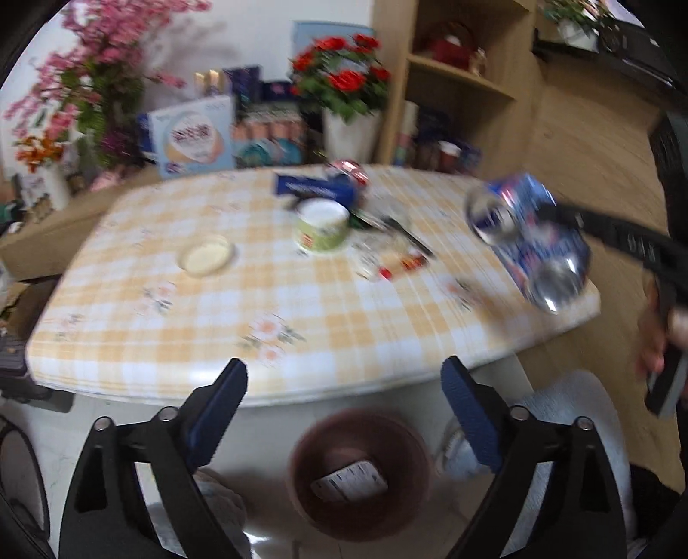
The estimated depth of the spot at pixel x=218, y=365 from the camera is 0.26 m.
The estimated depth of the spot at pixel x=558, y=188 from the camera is 0.61 m.
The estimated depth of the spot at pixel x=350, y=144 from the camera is 0.67 m.
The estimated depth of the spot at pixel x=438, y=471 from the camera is 0.54 m.
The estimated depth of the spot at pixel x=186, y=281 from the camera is 0.33 m.
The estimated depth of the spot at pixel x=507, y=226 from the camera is 0.18 m.
